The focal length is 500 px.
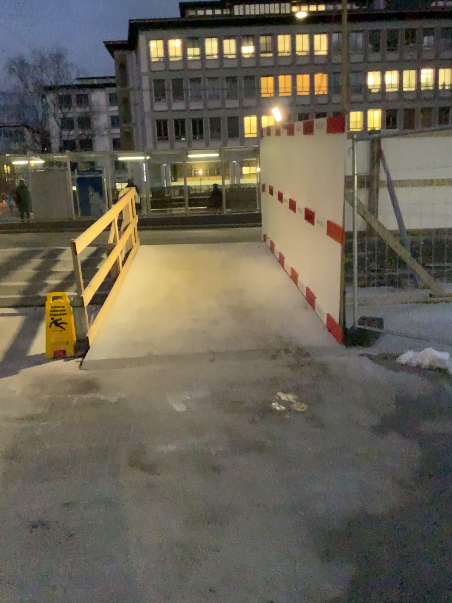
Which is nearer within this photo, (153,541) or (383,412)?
(153,541)

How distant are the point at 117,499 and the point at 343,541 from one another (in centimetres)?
110

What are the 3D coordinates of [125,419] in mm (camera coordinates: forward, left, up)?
(3375, 679, -842)

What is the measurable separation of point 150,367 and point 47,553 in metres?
2.25

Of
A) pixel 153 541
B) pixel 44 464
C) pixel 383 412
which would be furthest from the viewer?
pixel 383 412

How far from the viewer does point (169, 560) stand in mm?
2070

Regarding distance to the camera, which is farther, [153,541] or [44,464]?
[44,464]

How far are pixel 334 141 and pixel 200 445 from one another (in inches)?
120

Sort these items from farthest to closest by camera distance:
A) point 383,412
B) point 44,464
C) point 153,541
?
1. point 383,412
2. point 44,464
3. point 153,541

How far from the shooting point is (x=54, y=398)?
378 cm

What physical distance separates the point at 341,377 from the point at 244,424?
1087 millimetres

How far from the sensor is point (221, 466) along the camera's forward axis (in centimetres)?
276

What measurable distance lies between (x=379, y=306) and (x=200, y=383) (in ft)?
6.78

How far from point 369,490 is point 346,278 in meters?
2.65

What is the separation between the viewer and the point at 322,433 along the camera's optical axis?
121 inches

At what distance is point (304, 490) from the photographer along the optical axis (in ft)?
8.24

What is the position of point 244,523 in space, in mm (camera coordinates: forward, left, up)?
(2281, -91, -1043)

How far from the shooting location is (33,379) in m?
4.20

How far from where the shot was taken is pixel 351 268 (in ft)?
15.8

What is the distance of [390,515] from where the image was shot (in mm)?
2293

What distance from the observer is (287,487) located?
2.54 m

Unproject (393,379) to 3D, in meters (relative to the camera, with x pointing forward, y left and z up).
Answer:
(3.88, -1.31, -0.66)
